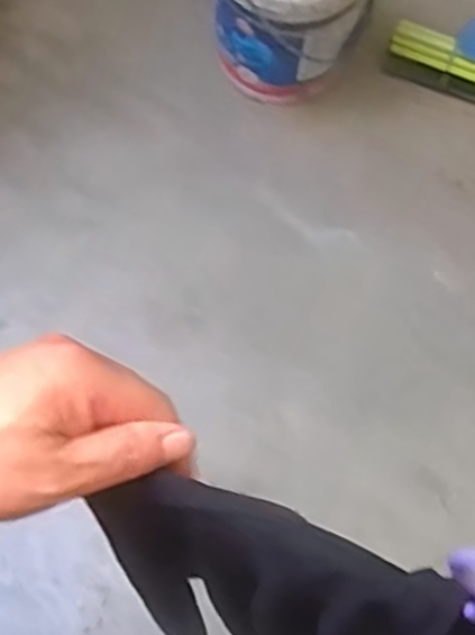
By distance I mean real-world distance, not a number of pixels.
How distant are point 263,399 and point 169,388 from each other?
174 mm

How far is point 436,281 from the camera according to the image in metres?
1.529

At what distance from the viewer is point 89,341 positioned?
1.525 meters

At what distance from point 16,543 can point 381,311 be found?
0.784 meters

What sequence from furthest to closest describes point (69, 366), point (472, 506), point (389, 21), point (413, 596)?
1. point (389, 21)
2. point (472, 506)
3. point (69, 366)
4. point (413, 596)

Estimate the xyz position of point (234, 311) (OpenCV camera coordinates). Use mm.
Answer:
(-7, -6, 1549)

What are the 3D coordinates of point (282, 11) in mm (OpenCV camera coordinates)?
(70, -484, 1401)

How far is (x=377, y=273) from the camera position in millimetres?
1551

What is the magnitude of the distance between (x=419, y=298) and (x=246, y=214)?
1.197ft

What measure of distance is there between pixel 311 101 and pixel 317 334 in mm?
463

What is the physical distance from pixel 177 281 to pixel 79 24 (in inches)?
22.37

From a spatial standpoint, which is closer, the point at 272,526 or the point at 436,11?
the point at 272,526

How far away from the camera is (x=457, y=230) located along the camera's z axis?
1.572 metres

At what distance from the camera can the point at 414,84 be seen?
1669 mm

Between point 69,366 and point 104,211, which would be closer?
point 69,366

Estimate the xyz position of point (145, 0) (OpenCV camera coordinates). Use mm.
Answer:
(-183, -610, 1691)

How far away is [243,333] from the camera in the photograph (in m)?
1.530

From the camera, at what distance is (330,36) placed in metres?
1.513

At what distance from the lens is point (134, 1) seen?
1695 millimetres

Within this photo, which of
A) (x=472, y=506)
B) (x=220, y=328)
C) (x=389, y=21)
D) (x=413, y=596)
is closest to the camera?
(x=413, y=596)

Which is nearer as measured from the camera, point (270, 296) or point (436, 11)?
point (270, 296)

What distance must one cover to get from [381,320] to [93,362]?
4.004 ft

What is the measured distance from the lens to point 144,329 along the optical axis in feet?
5.032
